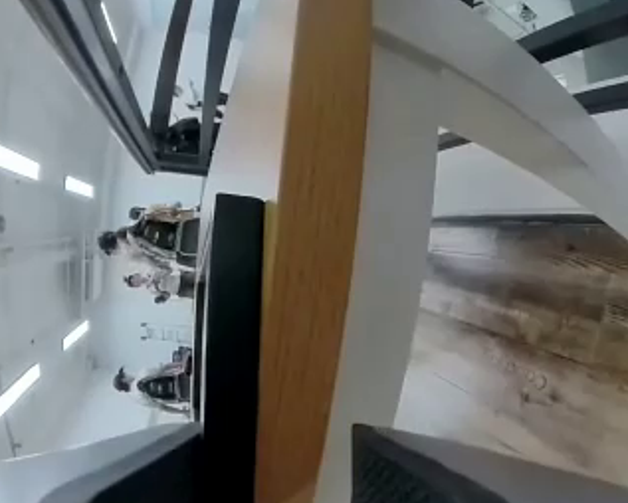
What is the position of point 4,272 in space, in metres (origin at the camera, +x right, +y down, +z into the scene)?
(-4.159, 0.199, 2.835)

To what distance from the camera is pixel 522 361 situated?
63.6 centimetres

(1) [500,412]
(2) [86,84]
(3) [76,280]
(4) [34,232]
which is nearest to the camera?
(2) [86,84]

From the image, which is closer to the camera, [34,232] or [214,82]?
[214,82]

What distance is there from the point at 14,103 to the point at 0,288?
2.563m

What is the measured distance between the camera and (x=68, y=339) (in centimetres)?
387.5

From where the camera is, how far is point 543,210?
2.080ft

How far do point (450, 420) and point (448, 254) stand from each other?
19.77 inches

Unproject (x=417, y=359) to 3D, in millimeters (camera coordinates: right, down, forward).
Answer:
(356, 360, 970)

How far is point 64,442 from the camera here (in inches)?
116.68

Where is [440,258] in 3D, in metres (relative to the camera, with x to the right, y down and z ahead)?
(0.412, 0.019, 0.956)

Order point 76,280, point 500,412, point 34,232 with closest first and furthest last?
point 500,412 < point 34,232 < point 76,280

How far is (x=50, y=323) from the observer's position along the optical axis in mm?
3990

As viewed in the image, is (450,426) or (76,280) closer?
(450,426)

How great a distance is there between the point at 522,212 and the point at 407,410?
0.727m

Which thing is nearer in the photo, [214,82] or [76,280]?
[214,82]

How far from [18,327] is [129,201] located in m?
3.324

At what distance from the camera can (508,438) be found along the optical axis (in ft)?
1.981

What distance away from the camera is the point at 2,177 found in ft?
8.939

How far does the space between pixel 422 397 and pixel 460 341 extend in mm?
239

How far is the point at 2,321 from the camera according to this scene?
2707mm

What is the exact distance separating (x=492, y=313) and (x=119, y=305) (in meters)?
6.756

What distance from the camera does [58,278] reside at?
172.11 inches
